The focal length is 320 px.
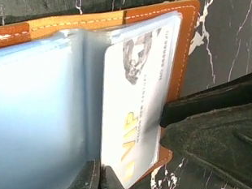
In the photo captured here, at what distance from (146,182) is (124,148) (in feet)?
0.200

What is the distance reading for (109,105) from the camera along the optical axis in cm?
13.8

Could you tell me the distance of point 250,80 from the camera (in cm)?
17.6

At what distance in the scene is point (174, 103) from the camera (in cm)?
18.1

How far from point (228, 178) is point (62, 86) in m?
0.097

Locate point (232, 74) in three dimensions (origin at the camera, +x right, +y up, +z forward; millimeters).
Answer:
(80, 14, 252)

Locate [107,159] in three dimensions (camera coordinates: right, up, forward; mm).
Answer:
(-9, -31, 152)

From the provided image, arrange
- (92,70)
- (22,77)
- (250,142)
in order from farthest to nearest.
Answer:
1. (250,142)
2. (92,70)
3. (22,77)

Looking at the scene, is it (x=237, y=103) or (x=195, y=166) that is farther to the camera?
(x=195, y=166)

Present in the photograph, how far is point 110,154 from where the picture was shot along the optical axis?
0.153 meters

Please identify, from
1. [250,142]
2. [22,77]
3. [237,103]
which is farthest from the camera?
[237,103]

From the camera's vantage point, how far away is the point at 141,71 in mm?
150

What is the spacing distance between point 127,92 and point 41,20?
0.051 m

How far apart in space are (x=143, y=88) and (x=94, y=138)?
3.4cm

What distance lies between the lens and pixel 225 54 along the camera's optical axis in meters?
0.232

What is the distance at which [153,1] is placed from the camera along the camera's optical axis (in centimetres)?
15.9

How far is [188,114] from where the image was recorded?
0.182 metres

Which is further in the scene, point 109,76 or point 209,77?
point 209,77

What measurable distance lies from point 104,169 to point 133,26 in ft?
0.205

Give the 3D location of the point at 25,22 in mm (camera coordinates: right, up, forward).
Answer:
(-35, 25, 111)

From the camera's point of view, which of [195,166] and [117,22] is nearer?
[117,22]

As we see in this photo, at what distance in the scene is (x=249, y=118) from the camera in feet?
0.489
